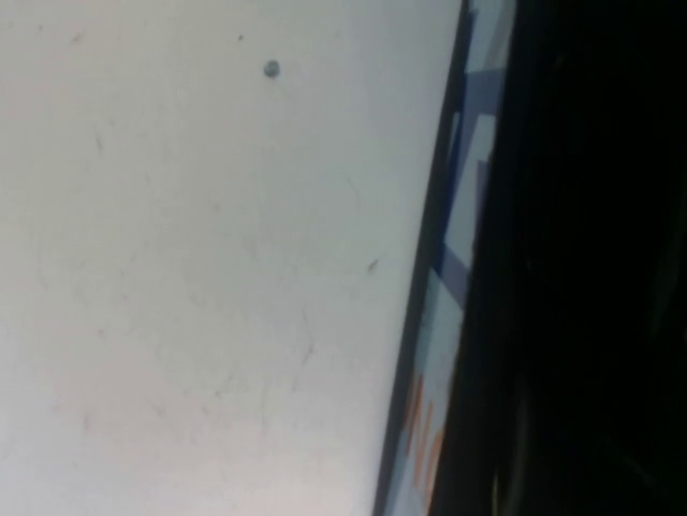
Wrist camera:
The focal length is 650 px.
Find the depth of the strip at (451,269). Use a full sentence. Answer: In this image, the depth of the strip at (451,269) is roughly 12.7 centimetres.
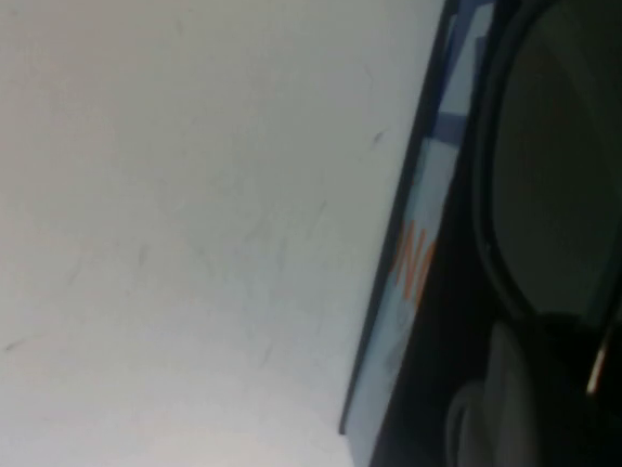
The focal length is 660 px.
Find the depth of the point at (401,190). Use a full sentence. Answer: In this image, the depth of the point at (401,190) is roughly 19.7 centimetres.
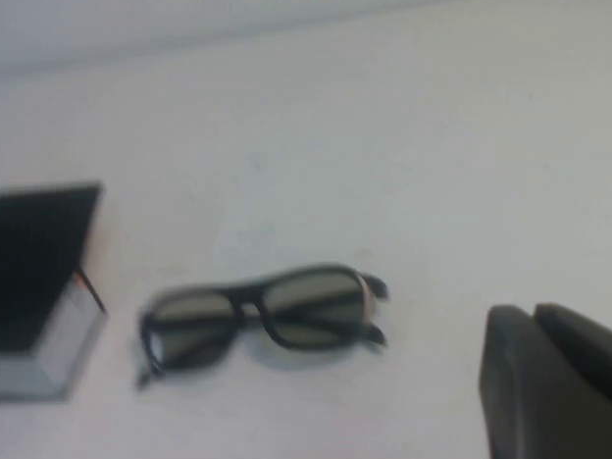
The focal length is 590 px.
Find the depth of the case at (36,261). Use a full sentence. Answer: In this image, the depth of the case at (36,261) is roughly 38.2 centimetres.
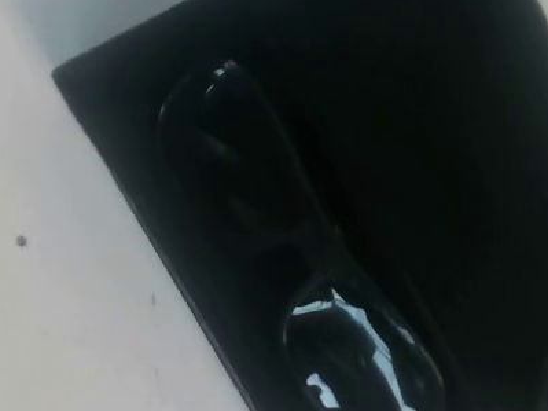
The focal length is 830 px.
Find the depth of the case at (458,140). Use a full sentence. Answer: In this image, the depth of the case at (458,140) is roughly 24.9 centimetres.
